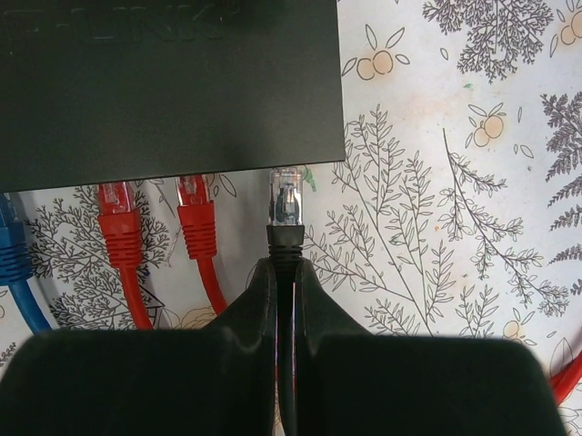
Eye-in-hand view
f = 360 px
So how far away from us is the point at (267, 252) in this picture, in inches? 6.3 inches
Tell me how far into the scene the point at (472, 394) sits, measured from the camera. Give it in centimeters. 3.1 centimeters
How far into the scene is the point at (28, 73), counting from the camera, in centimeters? 11.3 centimeters
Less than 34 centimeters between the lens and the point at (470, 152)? Yes
